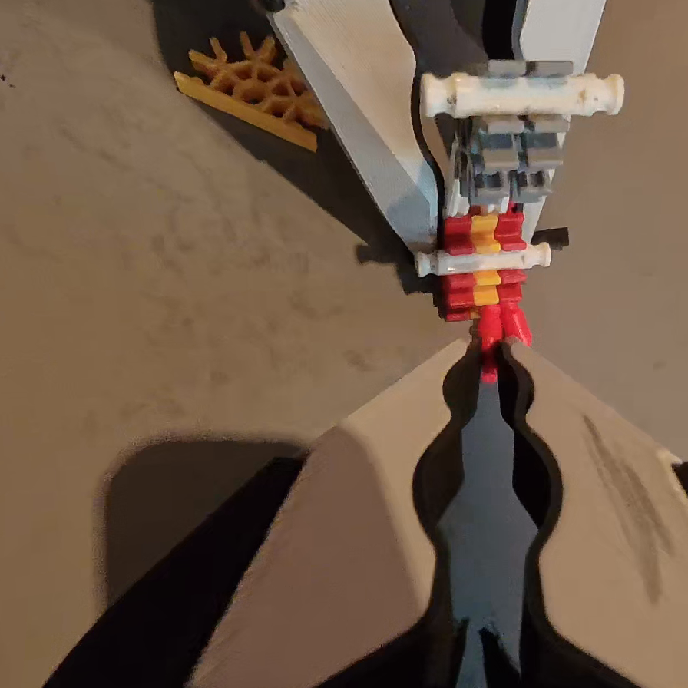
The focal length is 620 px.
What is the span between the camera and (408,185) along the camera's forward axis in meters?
0.142

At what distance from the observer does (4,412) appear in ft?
0.519

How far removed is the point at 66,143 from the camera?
18.1cm

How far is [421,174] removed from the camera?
14.0 centimetres

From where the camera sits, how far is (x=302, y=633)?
7.0cm

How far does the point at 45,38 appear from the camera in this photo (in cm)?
19.2

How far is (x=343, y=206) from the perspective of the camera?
0.570ft

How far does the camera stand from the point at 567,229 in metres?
0.164
